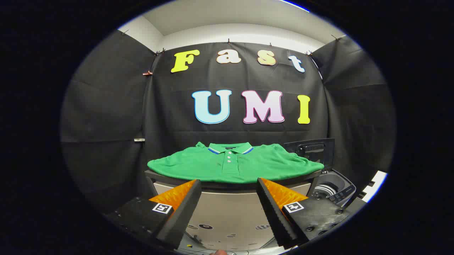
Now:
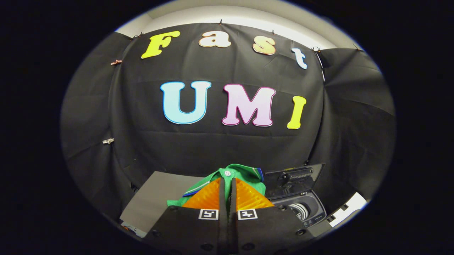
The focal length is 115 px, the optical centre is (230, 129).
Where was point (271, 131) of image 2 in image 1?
[285, 126]
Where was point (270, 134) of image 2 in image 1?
[285, 129]
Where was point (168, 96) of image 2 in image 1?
[198, 102]
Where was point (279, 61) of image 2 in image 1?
[280, 69]
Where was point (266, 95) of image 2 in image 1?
[275, 96]
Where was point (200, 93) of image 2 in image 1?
[223, 99]
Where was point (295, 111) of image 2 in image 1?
[302, 107]
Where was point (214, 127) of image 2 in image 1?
[237, 126]
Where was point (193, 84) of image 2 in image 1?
[217, 92]
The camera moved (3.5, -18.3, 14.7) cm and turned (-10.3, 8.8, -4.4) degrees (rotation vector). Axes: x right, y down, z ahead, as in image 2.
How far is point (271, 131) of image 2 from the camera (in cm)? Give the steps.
Match in image 1: (285, 126)
Lens distortion: too large to triangulate
Estimated depth ≈ 80.4 cm
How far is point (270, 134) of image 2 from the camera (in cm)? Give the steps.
Match in image 1: (285, 129)
Lens distortion: too large to triangulate
Estimated depth ≈ 80.9 cm
